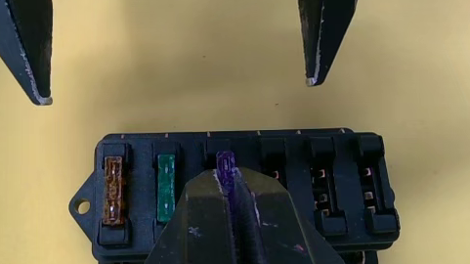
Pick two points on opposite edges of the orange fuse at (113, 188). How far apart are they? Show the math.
Physical span ≈ 2.1 cm
Opposite edges: (113, 156), (113, 226)
Span in the image = 226 - 156 = 70 px
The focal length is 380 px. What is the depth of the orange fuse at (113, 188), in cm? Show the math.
Distance from the camera = focal length × physical span / span in the image = 380 × 2.1 / 70 = 11.4 cm
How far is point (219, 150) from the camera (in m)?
0.12
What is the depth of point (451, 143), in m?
0.14
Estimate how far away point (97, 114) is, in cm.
13.7
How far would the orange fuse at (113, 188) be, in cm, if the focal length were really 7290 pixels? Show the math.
Distance from the camera = focal length × physical span / span in the image = 7290 × 2.1 / 70 = 218.7 cm
